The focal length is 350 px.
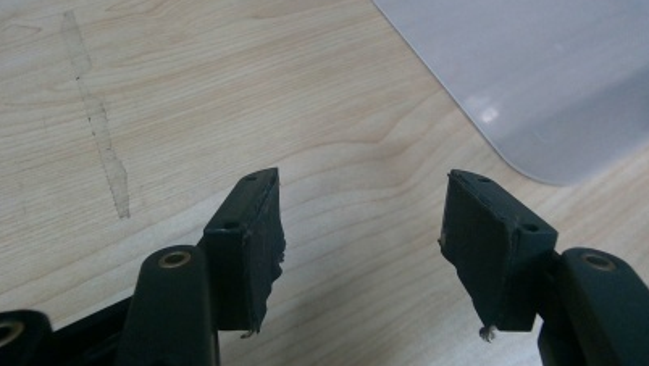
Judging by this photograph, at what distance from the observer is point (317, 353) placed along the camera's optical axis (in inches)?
5.23

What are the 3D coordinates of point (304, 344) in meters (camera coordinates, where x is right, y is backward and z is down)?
(-0.008, -0.134, 0.062)

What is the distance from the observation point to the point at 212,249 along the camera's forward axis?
0.074 m

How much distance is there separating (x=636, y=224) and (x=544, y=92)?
7.7 centimetres

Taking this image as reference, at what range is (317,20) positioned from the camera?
212 millimetres

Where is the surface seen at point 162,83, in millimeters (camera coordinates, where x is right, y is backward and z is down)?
(-89, -193, -55)

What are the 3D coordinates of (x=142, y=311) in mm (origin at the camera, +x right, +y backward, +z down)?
(-30, -58, 21)

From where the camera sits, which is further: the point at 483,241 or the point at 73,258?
the point at 73,258

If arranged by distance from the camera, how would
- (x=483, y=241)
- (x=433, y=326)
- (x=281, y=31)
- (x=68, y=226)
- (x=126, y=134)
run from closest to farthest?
(x=483, y=241) < (x=433, y=326) < (x=68, y=226) < (x=126, y=134) < (x=281, y=31)

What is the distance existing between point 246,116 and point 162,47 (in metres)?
0.073

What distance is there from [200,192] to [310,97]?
0.074m

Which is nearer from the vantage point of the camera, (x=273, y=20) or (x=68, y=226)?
(x=68, y=226)

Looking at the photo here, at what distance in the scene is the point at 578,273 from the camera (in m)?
0.064

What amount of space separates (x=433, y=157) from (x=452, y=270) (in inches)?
2.14

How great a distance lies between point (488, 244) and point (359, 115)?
11.3cm

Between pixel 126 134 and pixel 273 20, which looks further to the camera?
pixel 273 20

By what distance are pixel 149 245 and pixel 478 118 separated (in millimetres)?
168

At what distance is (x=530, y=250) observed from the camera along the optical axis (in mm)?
72

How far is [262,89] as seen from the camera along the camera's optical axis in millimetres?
190

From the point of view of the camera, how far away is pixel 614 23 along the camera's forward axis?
0.668 ft

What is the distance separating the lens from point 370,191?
6.36 inches

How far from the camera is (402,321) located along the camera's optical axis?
0.449ft

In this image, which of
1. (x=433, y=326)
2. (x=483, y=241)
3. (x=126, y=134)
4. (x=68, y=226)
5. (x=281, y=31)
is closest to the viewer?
(x=483, y=241)
